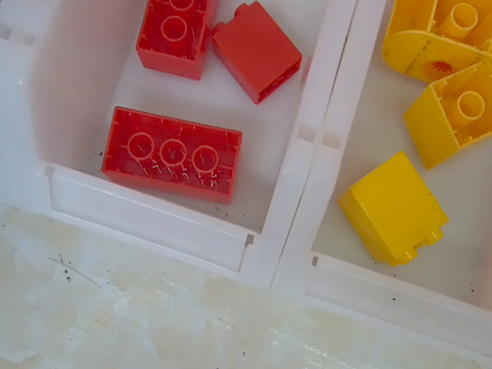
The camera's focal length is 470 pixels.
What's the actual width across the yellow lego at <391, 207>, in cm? I'd say 3.8 centimetres.
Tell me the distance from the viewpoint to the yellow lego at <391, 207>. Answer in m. I'd say 0.219 metres.
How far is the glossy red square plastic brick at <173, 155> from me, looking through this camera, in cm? I'd estimate 23.6 centimetres.
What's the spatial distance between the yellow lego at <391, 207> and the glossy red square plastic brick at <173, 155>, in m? Estimated: 0.109 metres.
